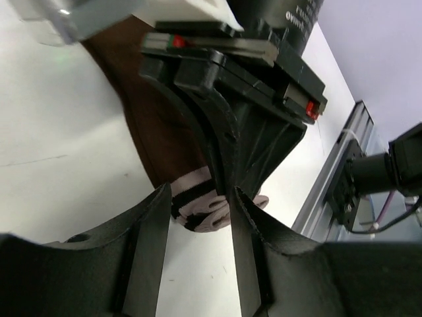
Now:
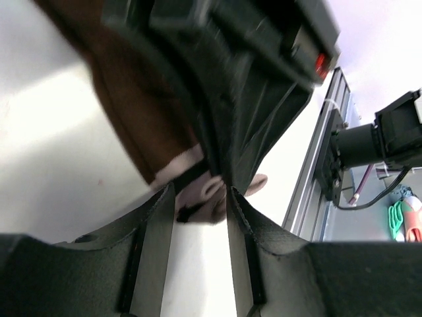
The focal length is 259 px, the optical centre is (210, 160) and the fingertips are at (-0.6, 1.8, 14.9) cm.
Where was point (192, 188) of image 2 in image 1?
[199, 201]
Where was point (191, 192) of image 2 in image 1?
[198, 204]
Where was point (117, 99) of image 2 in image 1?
[140, 126]
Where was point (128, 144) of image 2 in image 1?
[145, 160]
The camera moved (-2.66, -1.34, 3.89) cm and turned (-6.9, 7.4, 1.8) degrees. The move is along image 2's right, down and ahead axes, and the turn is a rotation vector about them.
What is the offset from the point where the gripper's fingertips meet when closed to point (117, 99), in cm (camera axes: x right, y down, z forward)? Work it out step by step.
In image 1: (140, 126)
Lens distortion: small
Corrected for the turn = (140, 126) rotated by (6.9, -7.4, -1.8) degrees = (99, 94)
Parallax in x = 99 - 117 = -18 px
Pixels from centre = 99 - 210 = -111 px
Depth = (focal length * move right - pixels from centre * move ahead) / parallax = (259 * (-2.66) - (-111) * 3.89) / (-18) = (-688.94 - (-431.79)) / (-18) = -257.15 / (-18) = 14.3 cm
Right of the camera = (x - centre x) * depth / focal length = (117 - 210) * 14.3 / 259 = -5.1 cm
Down from the camera = (y - centre y) * depth / focal length = (99 - 160) * 14.3 / 259 = -3.4 cm
From the fingertips = (right, down, depth) - fingertips = (-5.1, -3.4, 14.3) - (-0.6, 1.8, 14.9) = (-4.5, -5.2, -0.6) cm
Would the fingertips close on that exact spot? no
